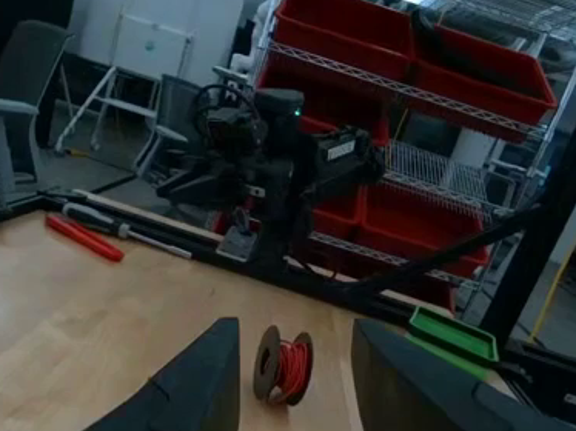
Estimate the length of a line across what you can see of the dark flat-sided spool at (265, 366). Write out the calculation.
Real size ~ 6.5 cm
Endpoints: (260, 398), (273, 327)
Size in the image = sqrt((273 - 260)**2 + (398 - 327)**2) = 72 px
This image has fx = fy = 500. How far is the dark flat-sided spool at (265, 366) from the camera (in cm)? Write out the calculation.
Depth = focal length * real size / size in the image = 500 * 6.5 / 72 = 45.1 cm
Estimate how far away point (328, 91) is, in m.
2.057
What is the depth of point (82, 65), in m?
5.237
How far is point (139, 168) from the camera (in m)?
3.371
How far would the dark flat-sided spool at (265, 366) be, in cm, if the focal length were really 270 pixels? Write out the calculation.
Depth = focal length * real size / size in the image = 270 * 6.5 / 72 = 24.4 cm
